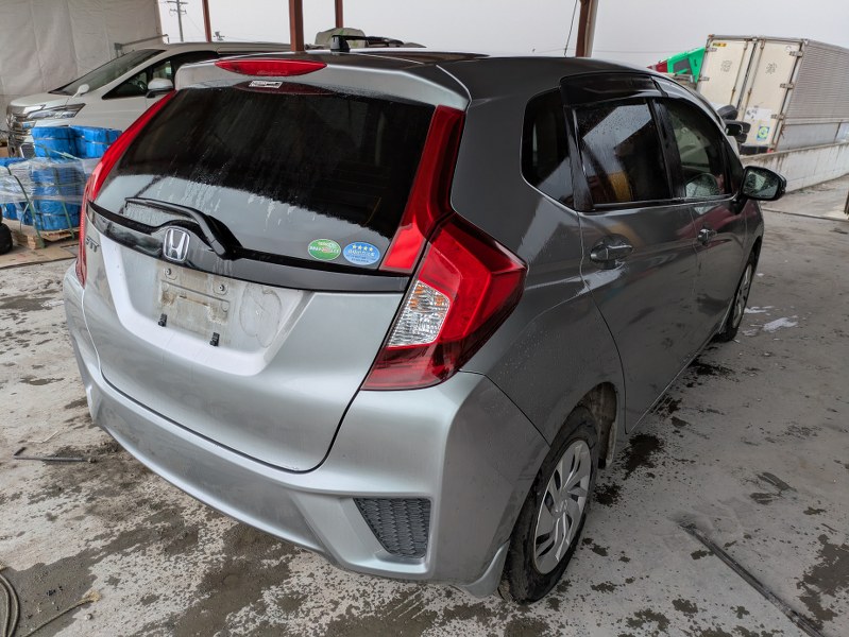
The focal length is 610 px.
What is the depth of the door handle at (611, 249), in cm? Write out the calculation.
Endpoints: (589, 258), (633, 247)
Actual span ≈ 11.2 cm
Span in pixels = √((633 − 589)² + (258 − 247)²) = 45 px
Depth = focal length × actual span / span in pixels = 610 × 11.2 / 45 = 151.8 cm
